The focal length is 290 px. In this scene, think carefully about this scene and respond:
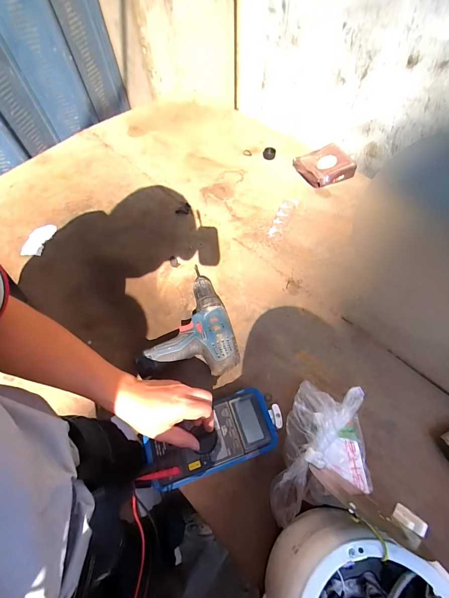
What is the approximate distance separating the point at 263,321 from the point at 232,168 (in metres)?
0.455

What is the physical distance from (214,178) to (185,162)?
0.111 metres

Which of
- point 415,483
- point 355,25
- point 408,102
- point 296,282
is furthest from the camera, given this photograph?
point 408,102

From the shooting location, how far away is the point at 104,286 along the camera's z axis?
651 mm

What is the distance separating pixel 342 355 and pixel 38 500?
47.7 centimetres

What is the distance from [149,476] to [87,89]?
135.9 cm

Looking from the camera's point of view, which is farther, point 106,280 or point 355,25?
point 355,25

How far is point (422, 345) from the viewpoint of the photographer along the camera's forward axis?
0.543 meters

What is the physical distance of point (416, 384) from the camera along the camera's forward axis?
507 mm

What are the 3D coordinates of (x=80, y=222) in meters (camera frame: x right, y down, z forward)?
(-0.350, -0.186, 0.712)

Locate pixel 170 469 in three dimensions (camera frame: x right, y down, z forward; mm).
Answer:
(-76, 241, 415)

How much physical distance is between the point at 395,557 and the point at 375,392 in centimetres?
25.5

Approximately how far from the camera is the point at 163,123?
0.906 meters

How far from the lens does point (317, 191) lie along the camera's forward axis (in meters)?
0.746

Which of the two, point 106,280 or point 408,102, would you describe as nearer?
point 106,280

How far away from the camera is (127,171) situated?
79.8 centimetres

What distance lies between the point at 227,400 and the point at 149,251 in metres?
0.380

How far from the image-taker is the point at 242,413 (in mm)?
468

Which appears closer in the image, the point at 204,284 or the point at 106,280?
the point at 204,284

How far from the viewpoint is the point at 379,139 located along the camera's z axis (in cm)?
101.3

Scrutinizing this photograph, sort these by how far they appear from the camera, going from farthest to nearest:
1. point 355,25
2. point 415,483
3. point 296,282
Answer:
point 355,25 > point 296,282 > point 415,483

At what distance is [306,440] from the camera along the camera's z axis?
419 millimetres

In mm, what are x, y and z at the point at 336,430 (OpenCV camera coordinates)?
(160, 187, 417)
